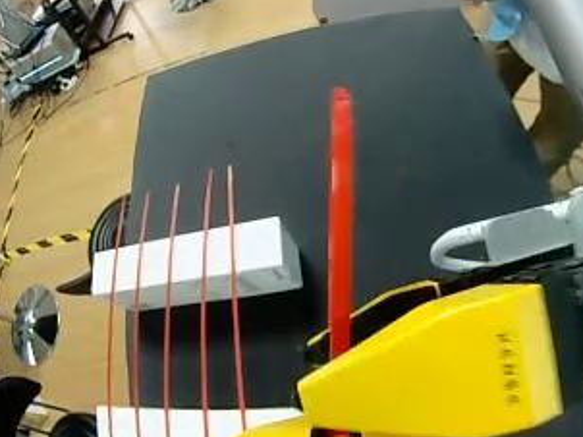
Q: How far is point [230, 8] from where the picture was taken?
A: 84.6 in
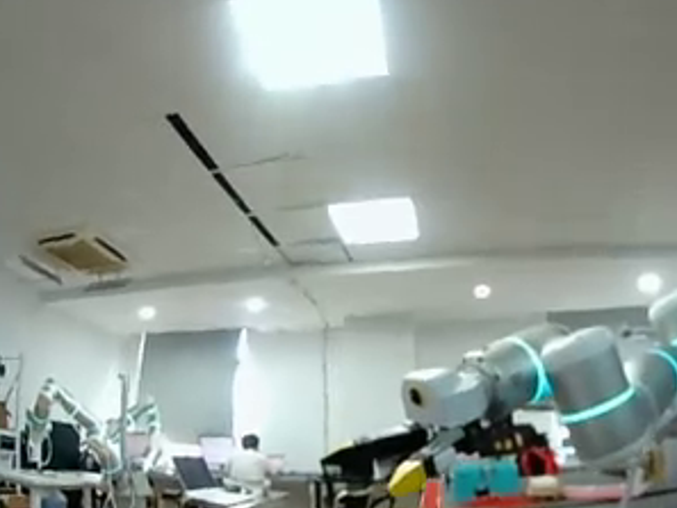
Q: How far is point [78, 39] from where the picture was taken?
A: 73.5 in
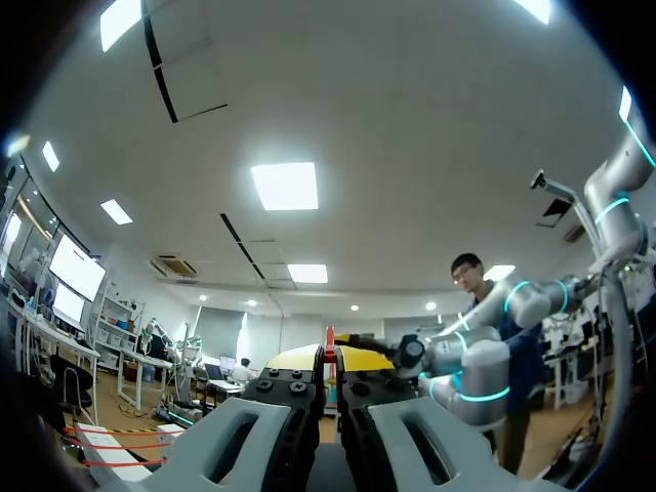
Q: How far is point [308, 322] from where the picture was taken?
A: 206.6 in
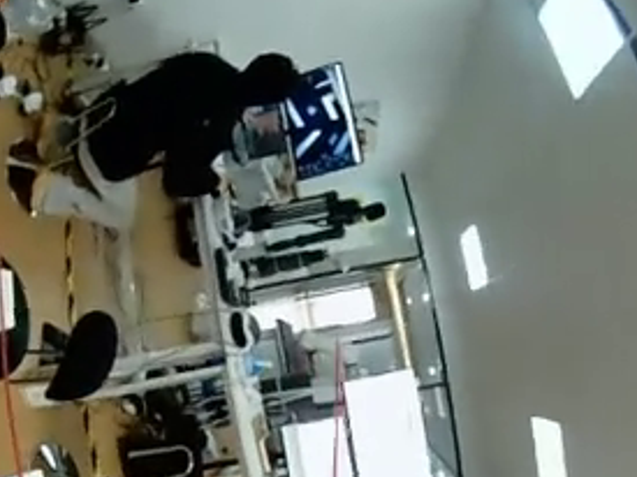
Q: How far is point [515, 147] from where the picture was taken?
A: 133.1 in
